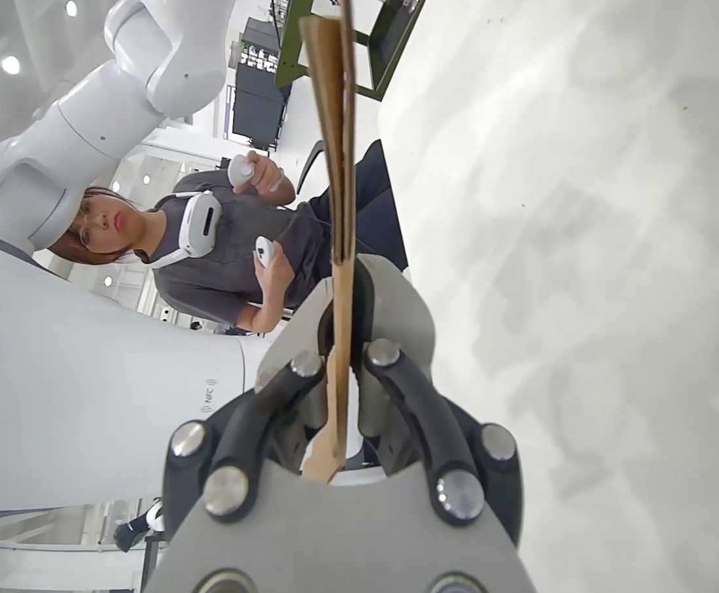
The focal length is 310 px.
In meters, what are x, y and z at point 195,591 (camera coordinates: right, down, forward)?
(-0.027, 0.048, 0.048)

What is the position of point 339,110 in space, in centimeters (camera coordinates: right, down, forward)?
(-0.5, -4.3, 6.7)

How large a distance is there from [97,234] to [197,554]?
2.902 ft

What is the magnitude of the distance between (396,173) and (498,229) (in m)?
0.253

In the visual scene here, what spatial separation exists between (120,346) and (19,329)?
0.288ft

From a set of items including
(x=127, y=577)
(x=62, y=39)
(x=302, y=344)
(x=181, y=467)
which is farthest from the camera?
(x=62, y=39)

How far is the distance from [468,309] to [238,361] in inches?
11.72

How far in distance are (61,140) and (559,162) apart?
1.673 ft

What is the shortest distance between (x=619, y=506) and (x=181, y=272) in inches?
35.79

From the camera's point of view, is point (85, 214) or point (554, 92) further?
point (85, 214)

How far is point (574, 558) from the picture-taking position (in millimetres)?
196

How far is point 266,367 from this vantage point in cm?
9.2

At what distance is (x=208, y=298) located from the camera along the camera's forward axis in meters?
0.842

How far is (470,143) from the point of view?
32.0 centimetres

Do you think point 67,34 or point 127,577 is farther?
point 67,34

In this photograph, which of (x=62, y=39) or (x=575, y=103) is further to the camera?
(x=62, y=39)

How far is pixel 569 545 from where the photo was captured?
0.200 metres

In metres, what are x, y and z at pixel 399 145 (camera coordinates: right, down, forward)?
(0.061, -0.244, 0.480)

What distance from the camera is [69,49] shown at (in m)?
3.912

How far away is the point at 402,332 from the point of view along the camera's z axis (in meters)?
0.100

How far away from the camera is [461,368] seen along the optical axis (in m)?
0.317

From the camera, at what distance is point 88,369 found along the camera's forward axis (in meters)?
0.302

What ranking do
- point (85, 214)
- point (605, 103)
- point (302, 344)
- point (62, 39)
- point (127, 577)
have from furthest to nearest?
point (62, 39)
point (127, 577)
point (85, 214)
point (605, 103)
point (302, 344)
